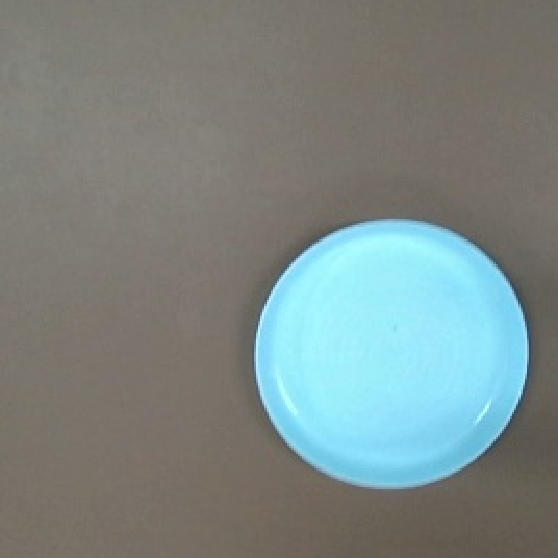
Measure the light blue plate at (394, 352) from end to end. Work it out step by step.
Physical size ≈ 18.6 cm
Edge pixels: (257, 353), (527, 353)
Size in pixels = 527 - 257 = 270 px
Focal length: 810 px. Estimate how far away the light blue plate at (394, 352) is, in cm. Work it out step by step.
Distance = focal length · physical size / size in pixels = 810 · 18.6 / 270 = 55.8 cm
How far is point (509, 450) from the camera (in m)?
0.584
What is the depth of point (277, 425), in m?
0.572
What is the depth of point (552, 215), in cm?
55.0
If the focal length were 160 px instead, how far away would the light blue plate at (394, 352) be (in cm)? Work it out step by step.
Distance = focal length · physical size / size in pixels = 160 · 18.6 / 270 = 11.0 cm
